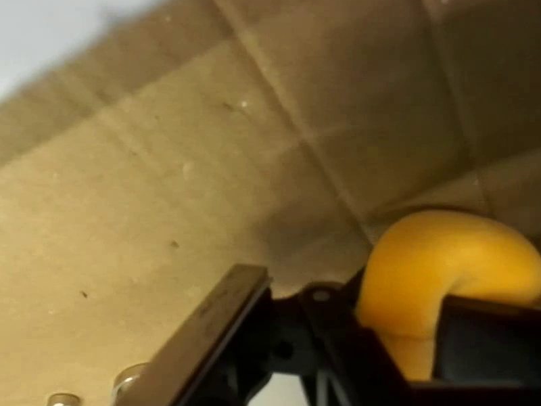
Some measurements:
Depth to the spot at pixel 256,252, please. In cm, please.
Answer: About 15.9 cm.
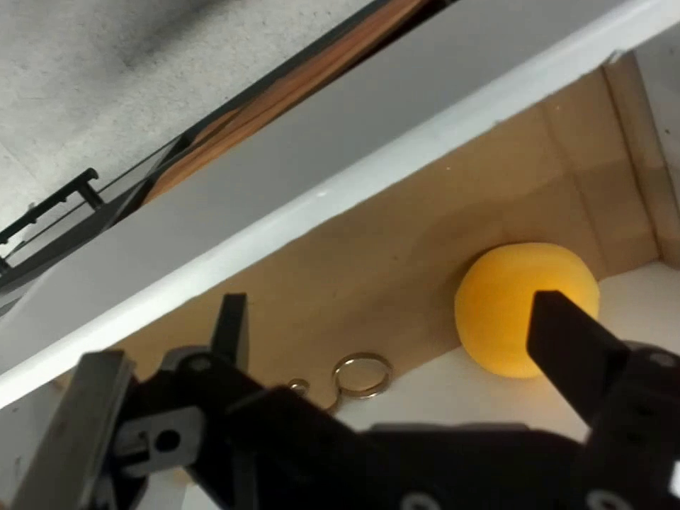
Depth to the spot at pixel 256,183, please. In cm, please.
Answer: About 26.4 cm.
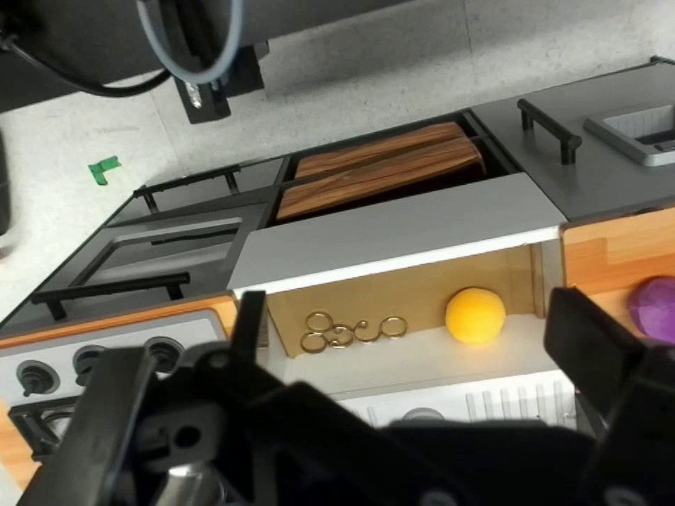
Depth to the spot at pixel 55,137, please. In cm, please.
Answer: About 110.6 cm.
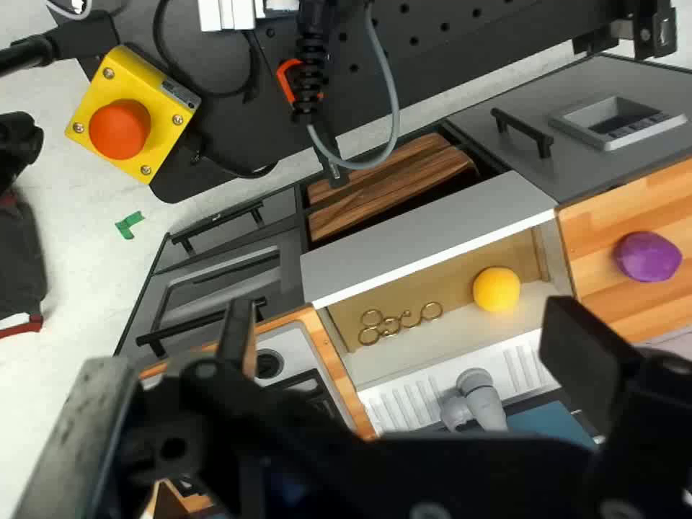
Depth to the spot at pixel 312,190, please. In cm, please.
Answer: About 118.0 cm.
